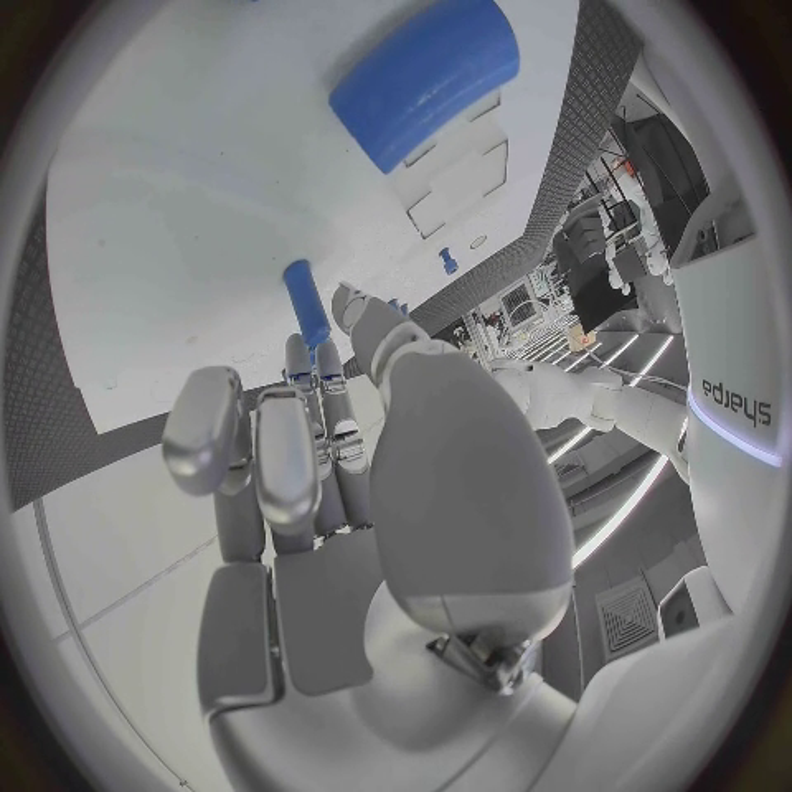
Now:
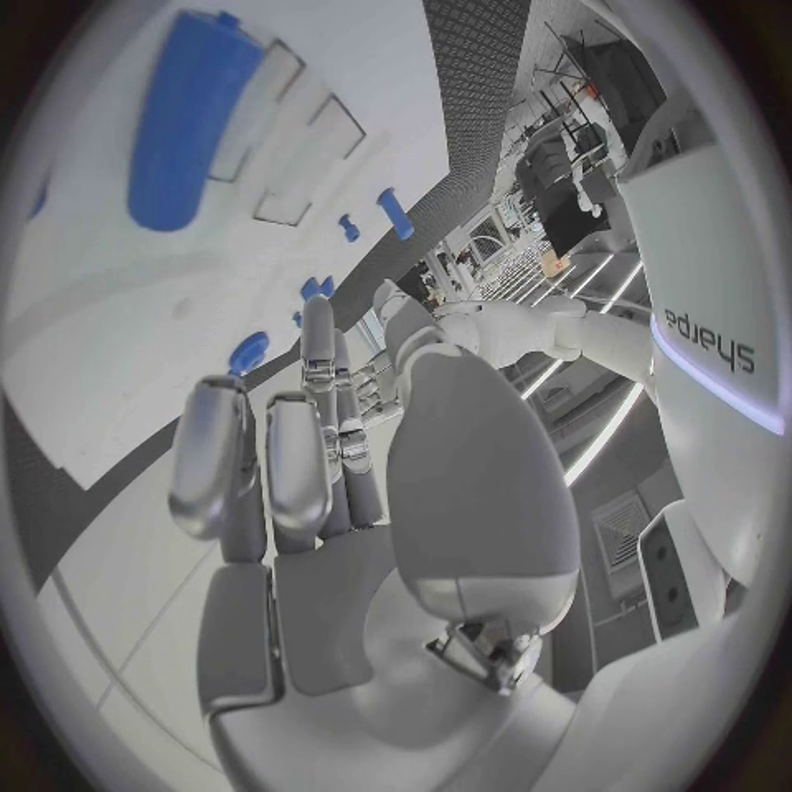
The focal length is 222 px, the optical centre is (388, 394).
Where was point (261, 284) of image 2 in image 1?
[359, 286]
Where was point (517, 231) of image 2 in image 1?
[547, 302]
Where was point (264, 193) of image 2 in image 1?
[425, 194]
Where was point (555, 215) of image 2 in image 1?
[584, 290]
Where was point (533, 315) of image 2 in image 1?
[576, 383]
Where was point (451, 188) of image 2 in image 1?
[517, 249]
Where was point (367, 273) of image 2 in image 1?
[426, 313]
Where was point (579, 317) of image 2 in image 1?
[616, 389]
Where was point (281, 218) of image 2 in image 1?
[420, 225]
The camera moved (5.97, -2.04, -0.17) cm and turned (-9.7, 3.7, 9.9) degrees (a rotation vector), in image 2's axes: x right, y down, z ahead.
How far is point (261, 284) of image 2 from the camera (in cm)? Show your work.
In image 1: (359, 286)
Lens distortion: too large to triangulate
Depth ≈ 16.7 cm
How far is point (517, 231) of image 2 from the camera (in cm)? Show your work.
In image 1: (547, 302)
Lens distortion: too large to triangulate
Depth ≈ 281.5 cm
